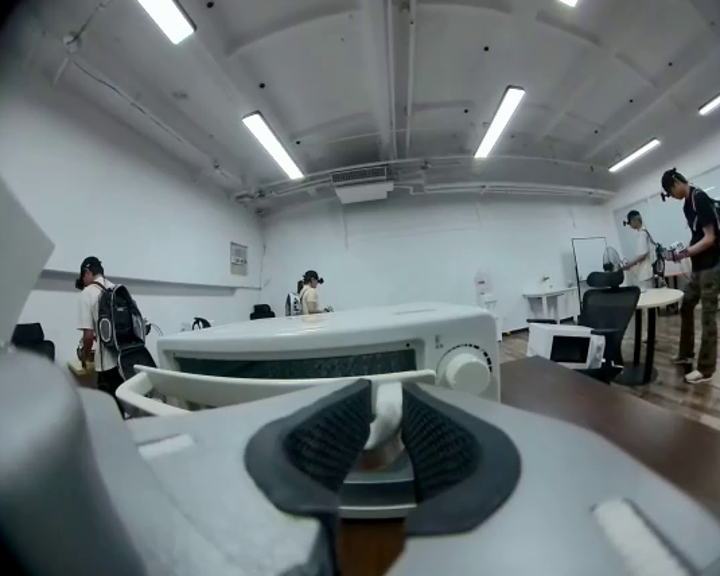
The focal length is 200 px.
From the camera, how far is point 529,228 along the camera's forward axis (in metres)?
3.16

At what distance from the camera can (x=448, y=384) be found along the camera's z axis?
154 millimetres

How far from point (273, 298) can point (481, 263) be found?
4.06m

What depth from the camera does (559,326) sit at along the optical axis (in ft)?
3.10

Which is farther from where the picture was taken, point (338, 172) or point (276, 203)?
point (276, 203)

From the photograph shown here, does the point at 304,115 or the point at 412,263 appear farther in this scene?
the point at 412,263

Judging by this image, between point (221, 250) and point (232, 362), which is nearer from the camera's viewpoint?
point (232, 362)

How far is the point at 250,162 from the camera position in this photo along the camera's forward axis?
2.76 m

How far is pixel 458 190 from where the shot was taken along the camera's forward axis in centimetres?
317.9

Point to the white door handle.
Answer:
(380, 413)

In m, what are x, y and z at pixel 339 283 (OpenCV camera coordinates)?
(-0.376, -0.086, 3.790)

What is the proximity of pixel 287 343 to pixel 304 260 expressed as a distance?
3913mm

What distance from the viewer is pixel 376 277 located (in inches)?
144.73

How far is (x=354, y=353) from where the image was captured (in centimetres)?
17.9

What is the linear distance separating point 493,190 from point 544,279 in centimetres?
206.1

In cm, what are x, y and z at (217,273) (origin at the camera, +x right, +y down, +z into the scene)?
(-223.1, -20.7, 291.3)

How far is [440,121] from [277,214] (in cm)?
349.5

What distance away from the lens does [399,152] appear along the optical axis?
10.014 feet
